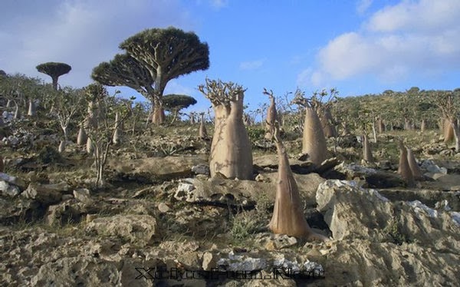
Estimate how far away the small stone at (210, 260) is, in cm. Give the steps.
Endpoints: (209, 251), (209, 270)
Actual size ≈ 18.5 cm
Apparent size = 270 - 251 = 19 px
Focal length ≈ 450 px
Depth = focal length · actual size / apparent size = 450 · 18.5 / 19 = 438.2 cm
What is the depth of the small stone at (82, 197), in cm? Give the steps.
Endpoints: (73, 195), (91, 196)
Actual size ≈ 25.5 cm
Apparent size = √((91 - 73)² + (196 - 195)²) = 18 px
Depth = focal length · actual size / apparent size = 450 · 25.5 / 18 = 637.5 cm
